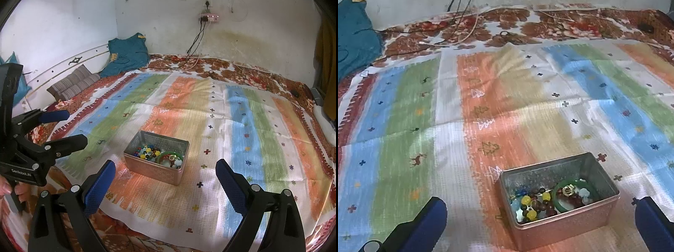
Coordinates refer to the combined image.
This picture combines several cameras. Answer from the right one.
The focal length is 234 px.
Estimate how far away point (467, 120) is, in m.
0.471
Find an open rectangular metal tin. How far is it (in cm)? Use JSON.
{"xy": [563, 226], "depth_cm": 27.4}
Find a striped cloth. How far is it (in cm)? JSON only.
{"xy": [536, 97], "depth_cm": 56.5}
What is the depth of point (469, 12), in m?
0.992
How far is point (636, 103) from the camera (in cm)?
57.8
